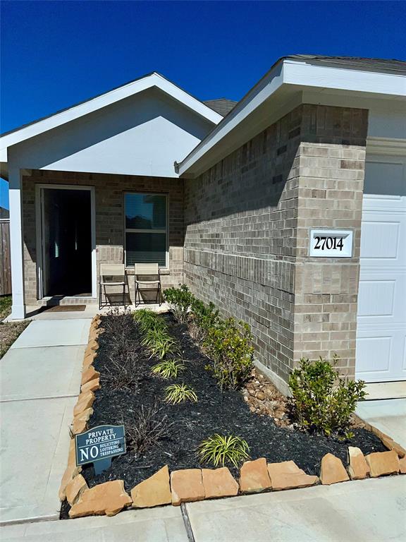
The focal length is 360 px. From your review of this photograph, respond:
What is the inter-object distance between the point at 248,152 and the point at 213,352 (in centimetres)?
261

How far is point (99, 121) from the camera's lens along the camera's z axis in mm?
7020

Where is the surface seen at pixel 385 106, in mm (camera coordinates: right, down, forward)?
(1716, -1550, 3373)

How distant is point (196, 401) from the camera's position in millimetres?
3459

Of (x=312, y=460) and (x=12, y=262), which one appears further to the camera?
(x=12, y=262)

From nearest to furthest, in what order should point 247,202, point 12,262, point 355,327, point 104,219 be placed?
point 355,327 → point 247,202 → point 12,262 → point 104,219

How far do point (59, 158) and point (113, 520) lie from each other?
6419mm

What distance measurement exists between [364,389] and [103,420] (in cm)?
265

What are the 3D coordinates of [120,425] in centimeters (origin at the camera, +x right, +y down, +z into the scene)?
(-58, 110, 255)

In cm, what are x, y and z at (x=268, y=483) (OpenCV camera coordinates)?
(44, 141, 238)

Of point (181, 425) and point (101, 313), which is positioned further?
point (101, 313)

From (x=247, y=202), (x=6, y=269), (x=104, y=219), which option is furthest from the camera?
(x=6, y=269)

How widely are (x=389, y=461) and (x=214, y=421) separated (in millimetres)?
1350

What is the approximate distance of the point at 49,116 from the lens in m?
6.47

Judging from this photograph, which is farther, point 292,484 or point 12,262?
point 12,262

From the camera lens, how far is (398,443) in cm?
286

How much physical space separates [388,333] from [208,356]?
212 centimetres

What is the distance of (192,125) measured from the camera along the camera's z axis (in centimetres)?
754

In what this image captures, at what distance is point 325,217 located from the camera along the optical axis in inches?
133

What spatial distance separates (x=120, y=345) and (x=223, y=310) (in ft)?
6.17

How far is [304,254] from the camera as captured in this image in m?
3.39

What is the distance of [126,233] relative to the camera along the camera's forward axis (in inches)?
338

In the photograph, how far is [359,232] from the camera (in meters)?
3.48
